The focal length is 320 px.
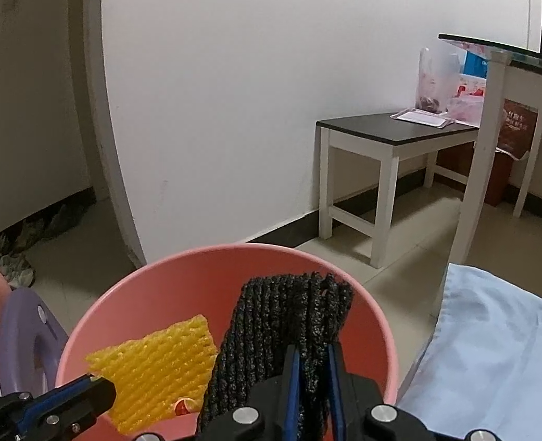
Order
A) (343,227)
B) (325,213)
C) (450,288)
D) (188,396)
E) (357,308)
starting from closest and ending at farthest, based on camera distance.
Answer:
(188,396) → (357,308) → (450,288) → (325,213) → (343,227)

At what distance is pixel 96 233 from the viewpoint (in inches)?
57.04

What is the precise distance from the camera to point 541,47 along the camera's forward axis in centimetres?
89.9

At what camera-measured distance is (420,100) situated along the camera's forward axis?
1378mm

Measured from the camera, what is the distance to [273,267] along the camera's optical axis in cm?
26.6

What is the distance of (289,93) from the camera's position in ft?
3.081

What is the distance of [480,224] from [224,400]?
154.3 centimetres

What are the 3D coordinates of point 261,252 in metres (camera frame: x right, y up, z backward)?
(-0.008, -0.026, -0.268)

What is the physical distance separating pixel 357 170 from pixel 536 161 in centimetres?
106.3

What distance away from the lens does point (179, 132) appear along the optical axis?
780mm

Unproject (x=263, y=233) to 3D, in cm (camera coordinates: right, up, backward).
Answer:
(-2.5, -4.4, -108.5)

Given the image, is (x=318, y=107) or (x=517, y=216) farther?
(x=517, y=216)

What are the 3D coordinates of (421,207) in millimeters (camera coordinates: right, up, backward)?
(732, 81, -1450)

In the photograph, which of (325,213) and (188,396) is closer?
(188,396)

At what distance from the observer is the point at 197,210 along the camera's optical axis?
2.941 feet

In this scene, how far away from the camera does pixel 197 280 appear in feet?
0.908

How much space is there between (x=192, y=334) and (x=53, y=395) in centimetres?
8.8

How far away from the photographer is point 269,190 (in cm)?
103.7

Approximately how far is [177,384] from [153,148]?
2.281ft

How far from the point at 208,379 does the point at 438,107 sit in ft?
5.347

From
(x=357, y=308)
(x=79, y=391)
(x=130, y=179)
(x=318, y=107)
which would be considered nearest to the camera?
(x=79, y=391)

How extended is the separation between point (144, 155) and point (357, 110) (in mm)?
799

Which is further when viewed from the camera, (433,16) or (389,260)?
(433,16)
